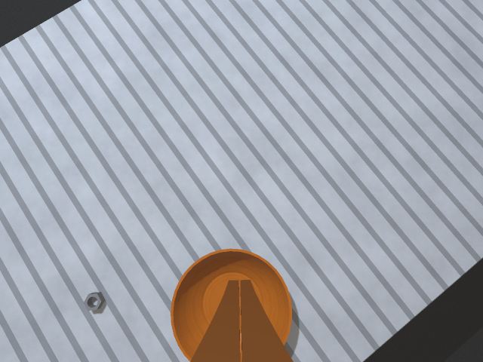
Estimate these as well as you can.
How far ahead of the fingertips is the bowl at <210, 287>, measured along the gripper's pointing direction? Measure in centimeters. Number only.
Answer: 15.8
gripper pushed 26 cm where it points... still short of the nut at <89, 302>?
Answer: no
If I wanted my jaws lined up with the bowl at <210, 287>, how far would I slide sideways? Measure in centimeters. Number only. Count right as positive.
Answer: -3.5
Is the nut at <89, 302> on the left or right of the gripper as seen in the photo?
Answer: left
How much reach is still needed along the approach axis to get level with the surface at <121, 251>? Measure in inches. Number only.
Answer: 7.3
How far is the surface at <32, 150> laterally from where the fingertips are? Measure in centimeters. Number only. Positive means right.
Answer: -29.0
